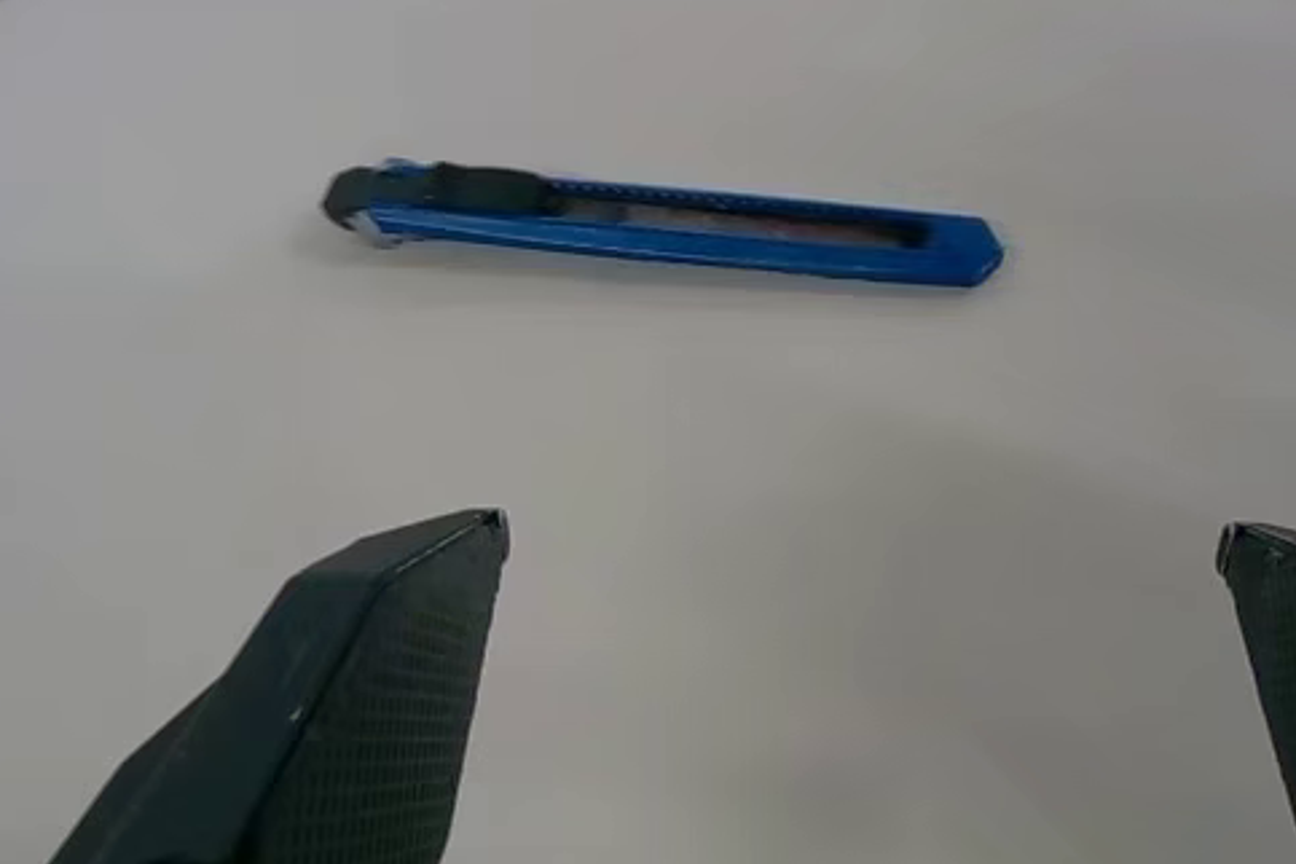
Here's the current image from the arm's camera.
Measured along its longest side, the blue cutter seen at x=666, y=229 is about 4.7 inches.
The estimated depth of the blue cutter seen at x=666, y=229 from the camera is 7.4 inches.
